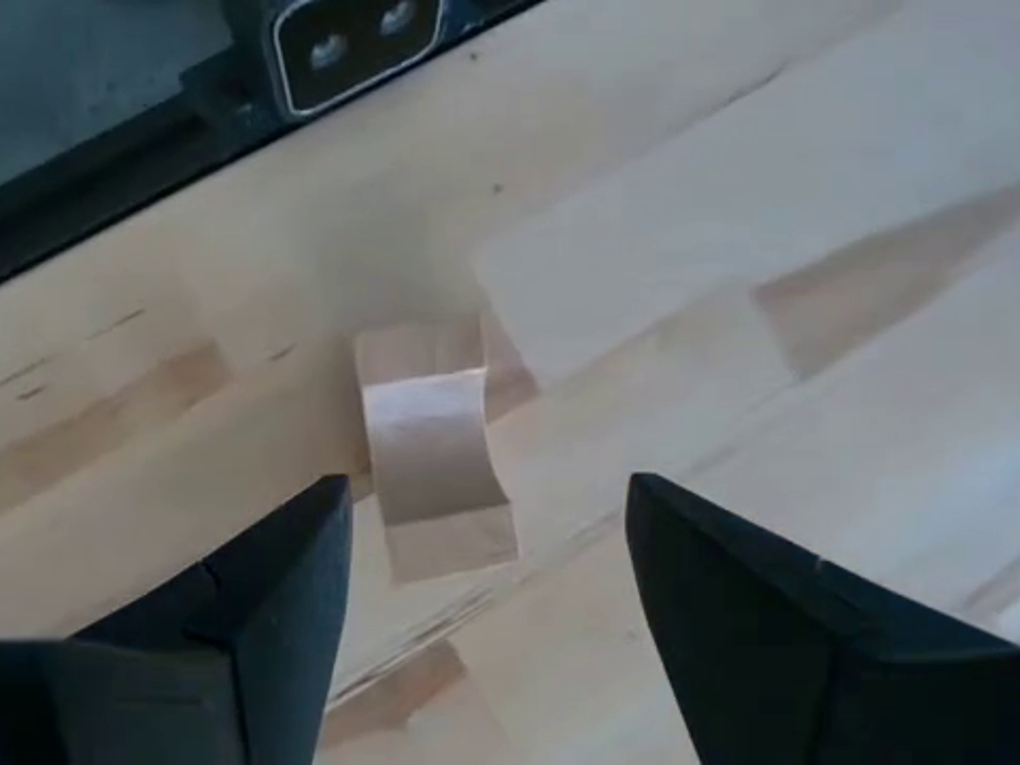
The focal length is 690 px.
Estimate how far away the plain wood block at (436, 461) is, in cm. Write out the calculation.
Real span ≈ 5.8 cm
Opposite edges: (414, 326), (454, 571)
Span in pixels = √((454 − 414)² + (571 − 326)²) = 248 px
Distance from the camera = focal length × real span ÷ span in pixels = 690 × 5.8 ÷ 248 = 16.1 cm
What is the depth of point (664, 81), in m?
0.20
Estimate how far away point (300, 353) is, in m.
0.18
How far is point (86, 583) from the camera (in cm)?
17.5
